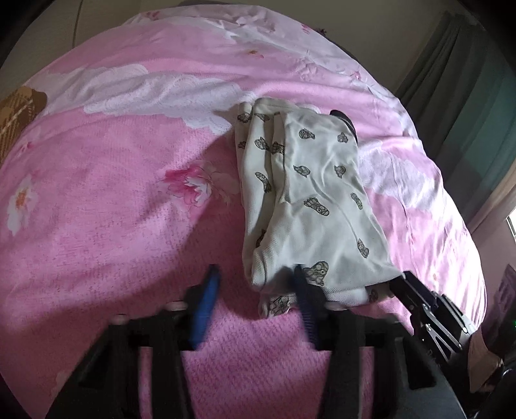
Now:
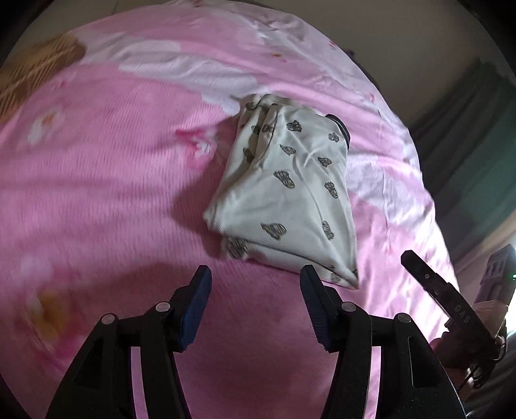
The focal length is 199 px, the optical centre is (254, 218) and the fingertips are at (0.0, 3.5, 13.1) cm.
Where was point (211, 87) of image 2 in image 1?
[191, 107]
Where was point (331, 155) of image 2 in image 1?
[344, 159]
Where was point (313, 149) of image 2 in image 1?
[327, 160]
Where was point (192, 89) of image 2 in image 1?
[172, 115]
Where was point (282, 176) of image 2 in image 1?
[313, 203]
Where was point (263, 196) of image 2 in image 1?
[305, 232]
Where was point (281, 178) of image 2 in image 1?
[313, 207]
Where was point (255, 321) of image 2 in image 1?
[306, 375]
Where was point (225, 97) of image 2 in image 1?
[211, 116]
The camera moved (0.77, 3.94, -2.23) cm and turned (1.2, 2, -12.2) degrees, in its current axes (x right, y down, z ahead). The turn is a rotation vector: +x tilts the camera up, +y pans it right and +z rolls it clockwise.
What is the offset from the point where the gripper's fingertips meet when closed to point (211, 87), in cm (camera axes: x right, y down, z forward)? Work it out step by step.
Same point in image 1: (191, 107)
Lens distortion: too large to triangulate
Depth by eye ≈ 23.3 cm
Right of the camera ≈ -6.2 cm
Down from the camera ≈ -18.6 cm
From the fingertips = (right, down, depth) − fingertips = (-6.2, -18.6, 23.3) − (0.0, 3.5, 13.1) = (-6.2, -22.1, 10.2) cm
Would closing now pinch that exact spot? no
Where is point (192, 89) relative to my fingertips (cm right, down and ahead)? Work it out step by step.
Same point in image 1: (172, 115)
Lens distortion: too large to triangulate
Depth by eye ≈ 20.6 cm
Right of the camera ≈ -7.9 cm
Down from the camera ≈ -16.6 cm
From the fingertips = (right, down, depth) − fingertips = (-7.9, -16.6, 20.6) − (0.0, 3.5, 13.1) = (-7.9, -20.1, 7.5) cm
Would closing now pinch that exact spot? no
